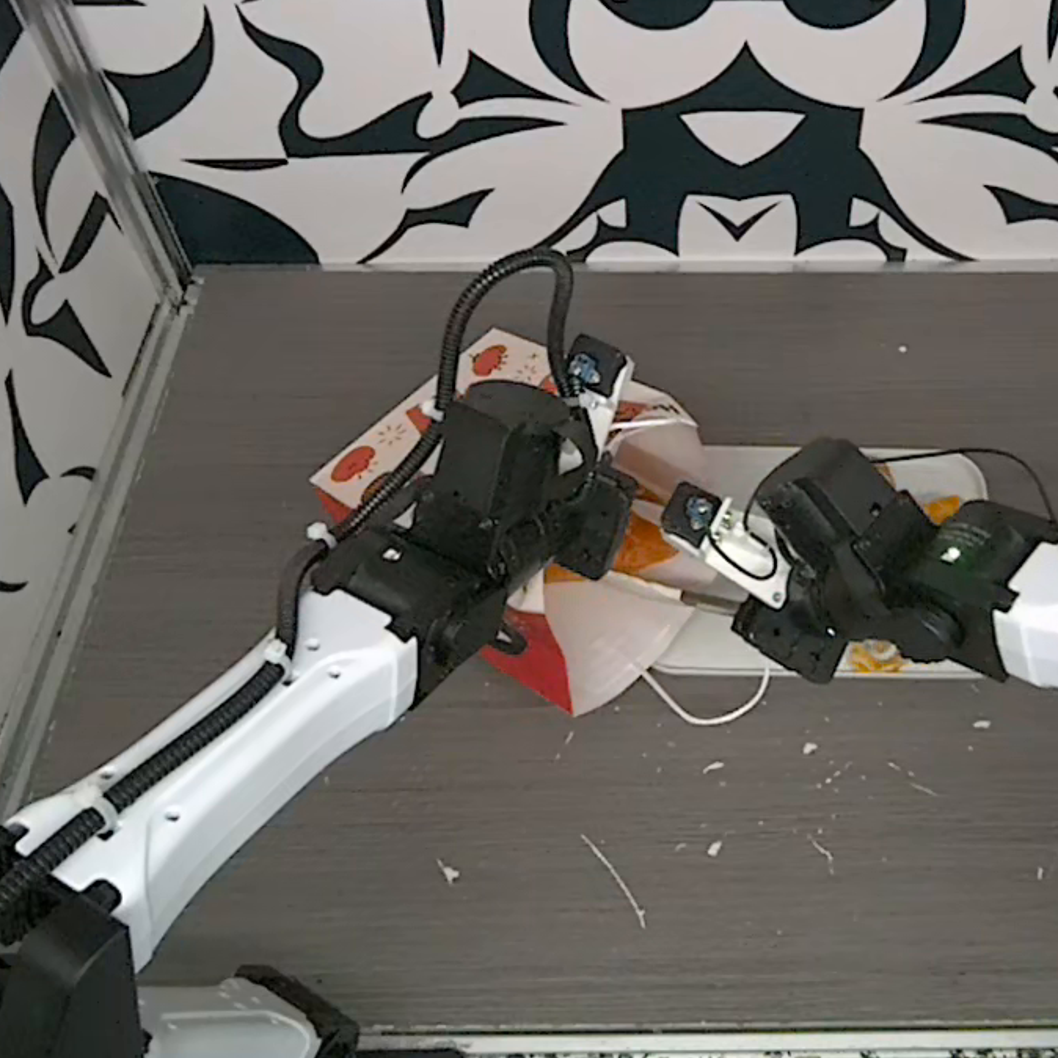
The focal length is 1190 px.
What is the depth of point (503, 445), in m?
0.613
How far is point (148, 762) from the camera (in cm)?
47.1
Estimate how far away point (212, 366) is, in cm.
119.3
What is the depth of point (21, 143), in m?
1.027
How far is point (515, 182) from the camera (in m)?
1.190
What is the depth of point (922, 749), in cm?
91.0
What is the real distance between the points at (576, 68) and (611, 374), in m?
0.475
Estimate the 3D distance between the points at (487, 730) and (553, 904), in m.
0.144
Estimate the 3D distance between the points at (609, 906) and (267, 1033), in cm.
28.2
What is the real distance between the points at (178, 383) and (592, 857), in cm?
64.7
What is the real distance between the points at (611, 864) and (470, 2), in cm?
72.2
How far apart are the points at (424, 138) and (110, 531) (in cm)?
46.2
